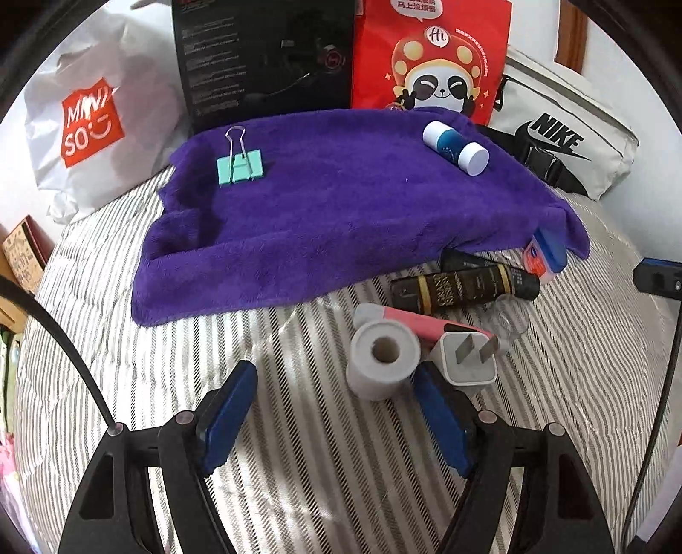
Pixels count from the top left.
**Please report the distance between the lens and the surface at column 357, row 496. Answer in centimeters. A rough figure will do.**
9

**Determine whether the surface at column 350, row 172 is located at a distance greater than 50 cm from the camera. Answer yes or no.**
no

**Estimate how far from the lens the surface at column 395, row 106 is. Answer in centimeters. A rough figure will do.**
27

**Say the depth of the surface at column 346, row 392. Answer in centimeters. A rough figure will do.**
12

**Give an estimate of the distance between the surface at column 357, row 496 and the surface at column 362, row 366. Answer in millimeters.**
62

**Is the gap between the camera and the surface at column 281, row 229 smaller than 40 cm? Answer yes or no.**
yes

